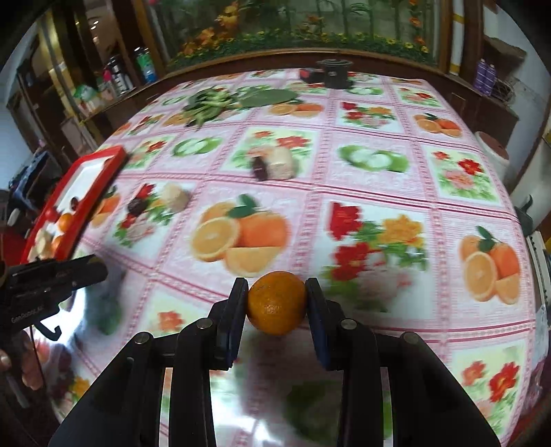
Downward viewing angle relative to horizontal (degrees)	54
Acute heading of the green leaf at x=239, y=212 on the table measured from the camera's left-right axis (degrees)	5
